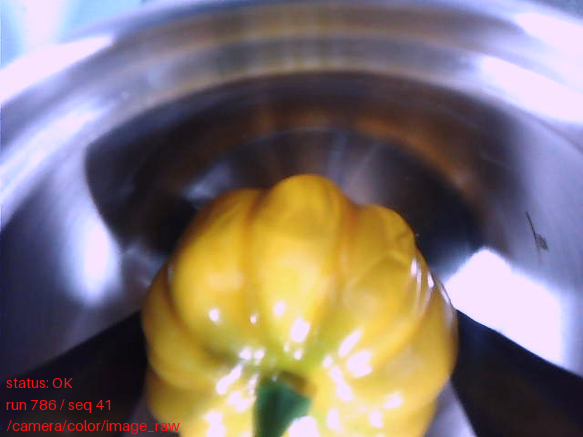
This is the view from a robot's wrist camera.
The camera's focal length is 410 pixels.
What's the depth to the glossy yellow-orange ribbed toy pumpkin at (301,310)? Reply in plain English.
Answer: From the viewpoint of this photo, the glossy yellow-orange ribbed toy pumpkin at (301,310) is 7.6cm away.
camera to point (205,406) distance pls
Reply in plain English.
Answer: The camera's distance to point (205,406) comes out to 8.4cm.
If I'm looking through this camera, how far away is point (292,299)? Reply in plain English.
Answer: Point (292,299) has a depth from the camera of 7.7cm.
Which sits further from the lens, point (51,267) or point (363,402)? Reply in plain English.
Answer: Measured from the camera, the farther of point (363,402) and point (51,267) is point (51,267).
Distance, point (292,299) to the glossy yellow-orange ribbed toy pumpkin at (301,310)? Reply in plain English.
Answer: The real-world distance between point (292,299) and the glossy yellow-orange ribbed toy pumpkin at (301,310) is approximately 0.3cm.
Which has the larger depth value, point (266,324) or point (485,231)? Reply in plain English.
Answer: In this photo, of point (266,324) and point (485,231), the more distant one is point (485,231).
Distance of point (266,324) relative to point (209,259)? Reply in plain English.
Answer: The estimated distance from point (266,324) to point (209,259) is 1.7cm.
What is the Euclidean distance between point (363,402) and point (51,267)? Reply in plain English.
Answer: The vector from point (363,402) to point (51,267) has a length of 10.2cm.
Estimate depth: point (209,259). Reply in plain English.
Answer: The camera sees point (209,259) at a depth of 8.1cm.
